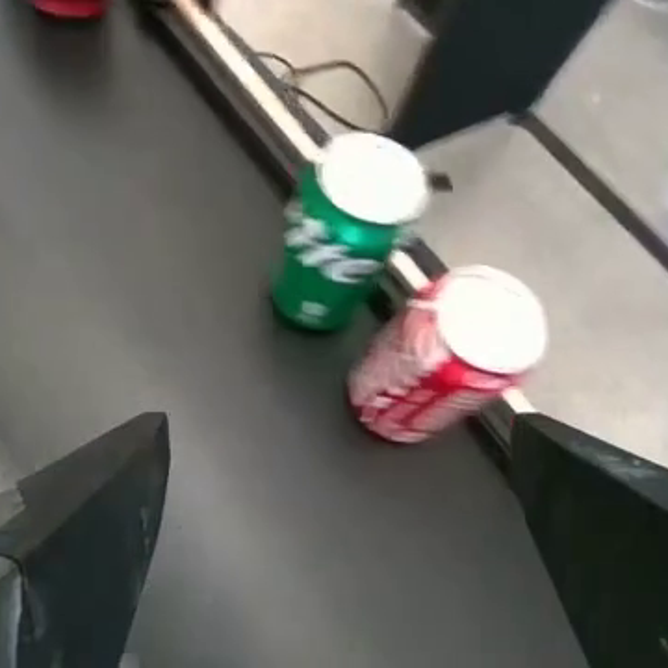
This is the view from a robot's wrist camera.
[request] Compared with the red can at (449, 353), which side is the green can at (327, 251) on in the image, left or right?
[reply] left
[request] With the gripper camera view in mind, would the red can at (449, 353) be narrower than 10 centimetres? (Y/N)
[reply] Y
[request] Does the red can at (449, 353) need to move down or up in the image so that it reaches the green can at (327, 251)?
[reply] up
